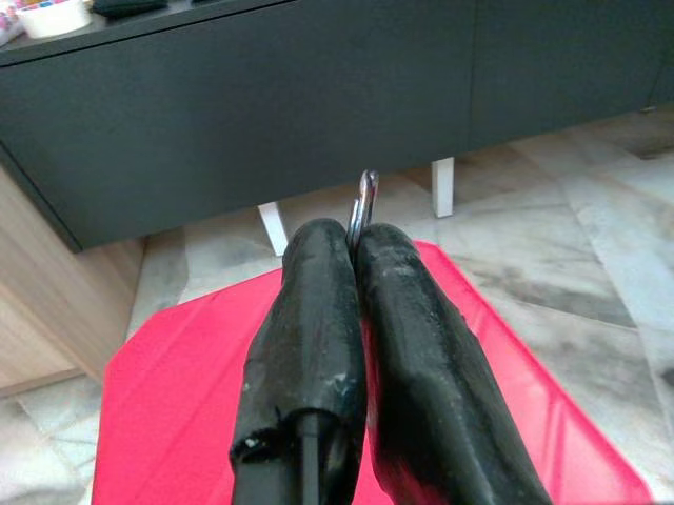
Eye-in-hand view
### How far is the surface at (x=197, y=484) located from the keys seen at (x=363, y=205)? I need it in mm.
231

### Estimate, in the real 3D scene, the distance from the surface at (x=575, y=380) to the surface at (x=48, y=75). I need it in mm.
937

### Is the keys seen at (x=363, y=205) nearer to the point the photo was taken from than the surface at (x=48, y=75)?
Yes

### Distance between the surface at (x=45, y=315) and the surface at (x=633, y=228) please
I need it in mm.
1161

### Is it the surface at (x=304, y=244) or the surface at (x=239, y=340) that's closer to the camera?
surface at (x=304, y=244)

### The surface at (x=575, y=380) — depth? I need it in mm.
682

